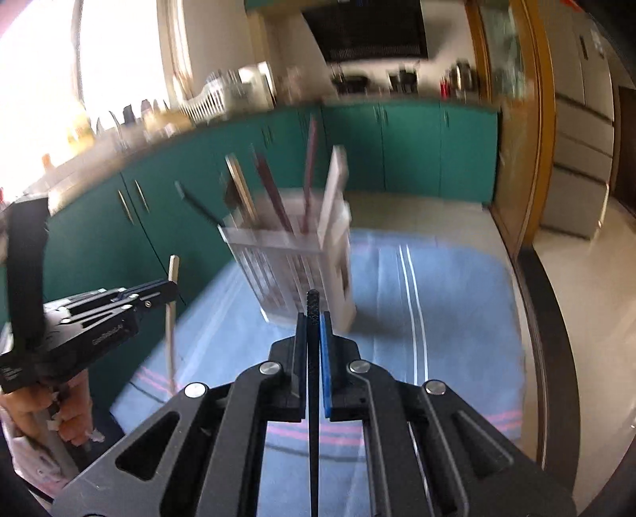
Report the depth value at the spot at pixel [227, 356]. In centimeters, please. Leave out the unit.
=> 32.0
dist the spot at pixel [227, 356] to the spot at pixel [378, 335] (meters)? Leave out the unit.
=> 0.215
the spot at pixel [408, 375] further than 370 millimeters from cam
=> No
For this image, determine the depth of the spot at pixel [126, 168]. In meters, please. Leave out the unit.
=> 0.500
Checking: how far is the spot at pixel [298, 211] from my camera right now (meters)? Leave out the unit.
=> 0.317
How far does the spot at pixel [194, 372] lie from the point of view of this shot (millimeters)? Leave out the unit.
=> 299
